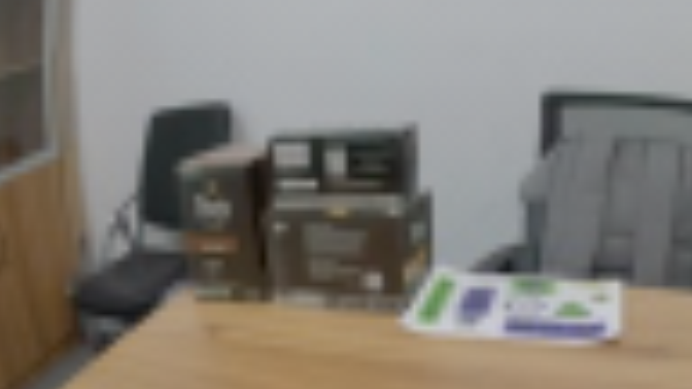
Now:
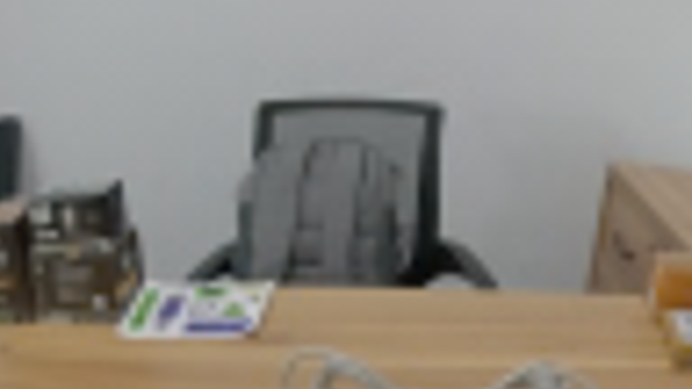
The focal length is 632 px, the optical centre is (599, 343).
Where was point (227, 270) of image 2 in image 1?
[507, 275]
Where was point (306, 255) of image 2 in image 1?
[613, 263]
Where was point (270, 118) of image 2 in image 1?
[556, 111]
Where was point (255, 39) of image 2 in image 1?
[517, 36]
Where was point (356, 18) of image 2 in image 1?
[632, 19]
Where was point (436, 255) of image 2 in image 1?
out of view
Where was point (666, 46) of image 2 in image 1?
out of view
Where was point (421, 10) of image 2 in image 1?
out of view
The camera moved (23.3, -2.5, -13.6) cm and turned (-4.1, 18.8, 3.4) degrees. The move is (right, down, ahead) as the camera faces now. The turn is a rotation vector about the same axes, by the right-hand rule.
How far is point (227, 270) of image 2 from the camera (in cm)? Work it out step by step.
In image 1: (507, 275)
Lens distortion: too large to triangulate
Depth ~ 107.3 cm
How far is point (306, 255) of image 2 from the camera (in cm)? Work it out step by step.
In image 1: (613, 263)
Lens distortion: too large to triangulate
Depth ~ 107.3 cm
